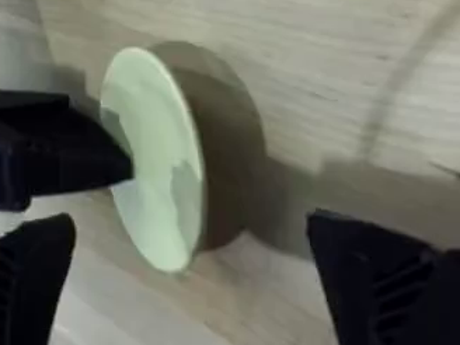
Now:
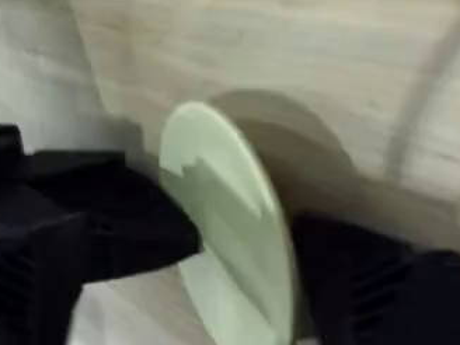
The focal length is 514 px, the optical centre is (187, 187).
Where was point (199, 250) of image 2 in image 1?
[131, 176]
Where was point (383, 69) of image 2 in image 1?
[278, 28]
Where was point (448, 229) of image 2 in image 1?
[318, 152]
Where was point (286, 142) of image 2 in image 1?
[205, 86]
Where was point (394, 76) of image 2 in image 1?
[285, 33]
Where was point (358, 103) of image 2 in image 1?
[259, 54]
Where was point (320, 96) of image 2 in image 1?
[231, 48]
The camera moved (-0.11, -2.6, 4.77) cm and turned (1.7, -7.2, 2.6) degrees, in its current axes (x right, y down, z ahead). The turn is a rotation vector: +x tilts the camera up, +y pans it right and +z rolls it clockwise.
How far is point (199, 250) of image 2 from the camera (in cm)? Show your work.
Same point in image 1: (131, 176)
Lens distortion: small
Without the rotation = (131, 176) rotated by (-1.7, 7.2, -2.6) degrees = (196, 192)
Parallax in y = 192 - 250 = -58 px
Pixels from centre = 192 - 187 = 5 px
Depth = (focal length · move down - pixels from centre · move ahead) / parallax = (514 · (-2.6) - 5 · 4.77) / (-58) = (-1336.4 - 23.85) / (-58) = -1360.25 / (-58) = 23.5 cm
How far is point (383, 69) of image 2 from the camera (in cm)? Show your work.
Same point in image 1: (278, 28)
Lens distortion: small
Without the rotation = (278, 28) rotated by (-1.7, 7.2, -2.6) degrees = (338, 35)
Parallax in x = 338 - 383 = -45 px
Pixels from centre = 338 - 187 = 151 px
Depth = (focal length · move right - pixels from centre · move ahead) / parallax = (514 · (-0.11) - 151 · 4.77) / (-45) = (-56.54 - 720.27) / (-45) = -776.81 / (-45) = 17.3 cm
